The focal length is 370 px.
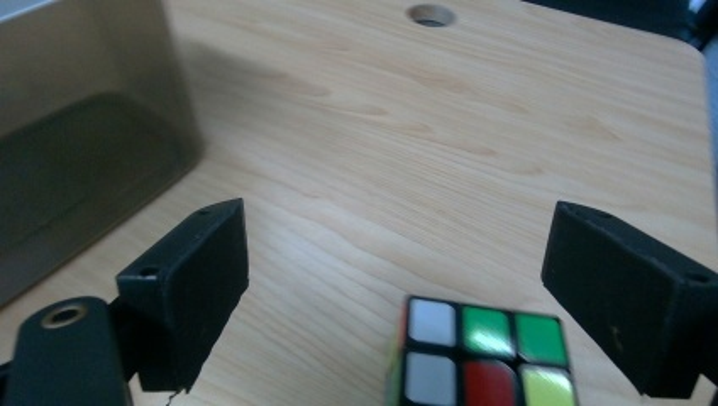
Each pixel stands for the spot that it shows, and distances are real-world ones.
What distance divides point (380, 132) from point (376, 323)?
0.14 metres

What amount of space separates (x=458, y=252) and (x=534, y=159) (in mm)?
99

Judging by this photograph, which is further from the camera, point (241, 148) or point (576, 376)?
point (241, 148)

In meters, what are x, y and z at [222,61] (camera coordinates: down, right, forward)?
(-0.120, -0.115, 0.312)

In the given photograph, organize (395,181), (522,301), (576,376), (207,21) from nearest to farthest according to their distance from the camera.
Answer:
(576,376)
(522,301)
(395,181)
(207,21)

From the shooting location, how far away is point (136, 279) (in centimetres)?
5.9

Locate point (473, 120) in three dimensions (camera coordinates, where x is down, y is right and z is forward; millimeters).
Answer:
(-62, 86, 277)

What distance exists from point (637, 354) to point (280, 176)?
20.4 centimetres

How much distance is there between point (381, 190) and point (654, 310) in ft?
0.58

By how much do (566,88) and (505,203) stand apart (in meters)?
0.15

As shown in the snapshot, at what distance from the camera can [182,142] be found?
24.5 centimetres

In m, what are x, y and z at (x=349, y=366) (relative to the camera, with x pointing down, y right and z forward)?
(0.076, -0.004, 0.170)

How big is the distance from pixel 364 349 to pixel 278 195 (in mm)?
106

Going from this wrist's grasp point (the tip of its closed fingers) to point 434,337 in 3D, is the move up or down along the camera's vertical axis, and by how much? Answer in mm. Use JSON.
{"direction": "down", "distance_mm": 38}

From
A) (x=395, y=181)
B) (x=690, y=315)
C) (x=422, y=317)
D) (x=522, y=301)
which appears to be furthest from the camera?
(x=395, y=181)

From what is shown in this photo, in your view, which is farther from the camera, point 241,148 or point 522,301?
point 241,148

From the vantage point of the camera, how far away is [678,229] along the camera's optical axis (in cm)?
22.3

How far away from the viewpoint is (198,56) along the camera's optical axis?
1.038 feet

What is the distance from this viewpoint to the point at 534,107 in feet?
0.95

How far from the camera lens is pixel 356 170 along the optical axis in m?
0.24

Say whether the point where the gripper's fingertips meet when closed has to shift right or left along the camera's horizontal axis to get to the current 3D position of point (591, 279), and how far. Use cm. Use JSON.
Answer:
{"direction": "right", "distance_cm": 3.9}

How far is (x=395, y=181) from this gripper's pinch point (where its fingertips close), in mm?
128

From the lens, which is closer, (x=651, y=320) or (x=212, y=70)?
(x=651, y=320)

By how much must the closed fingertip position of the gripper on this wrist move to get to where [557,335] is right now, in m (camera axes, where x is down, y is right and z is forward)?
(0.039, 0.059, 0.012)

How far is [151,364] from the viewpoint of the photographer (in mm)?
63

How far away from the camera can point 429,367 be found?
11.7 centimetres

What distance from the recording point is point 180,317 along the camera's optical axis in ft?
0.21
